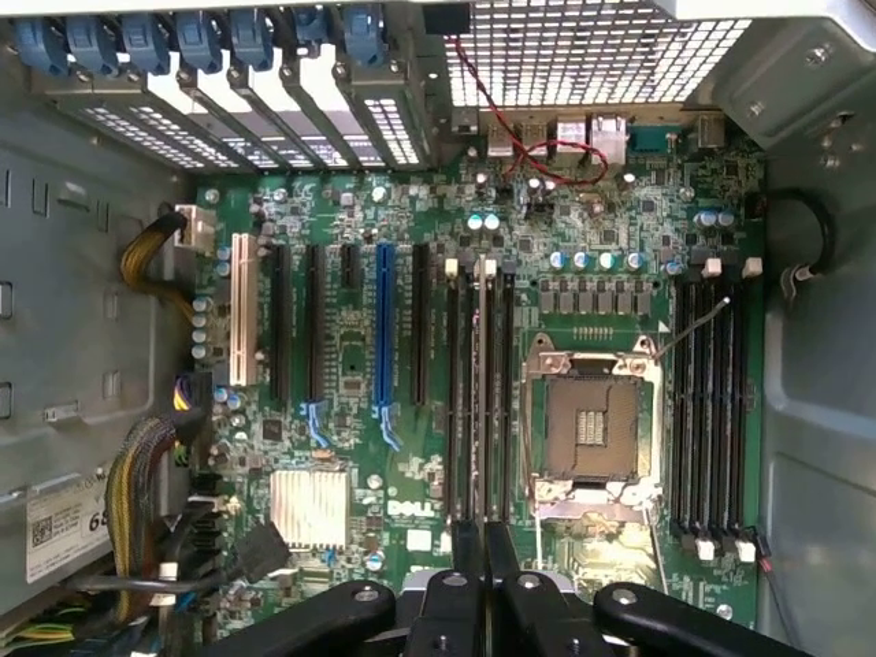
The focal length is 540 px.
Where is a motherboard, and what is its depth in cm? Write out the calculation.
Pixel: (460, 341)
Edges: (213, 389), (759, 381)
Size in pixels = √((759 − 213)² + (389 − 381)²) = 546 px
Real size ≈ 30.5 cm
Depth = focal length × real size / size in pixels = 540 × 30.5 / 546 = 30.2 cm
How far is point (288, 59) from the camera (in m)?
0.201
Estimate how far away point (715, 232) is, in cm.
29.3
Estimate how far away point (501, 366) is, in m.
0.302
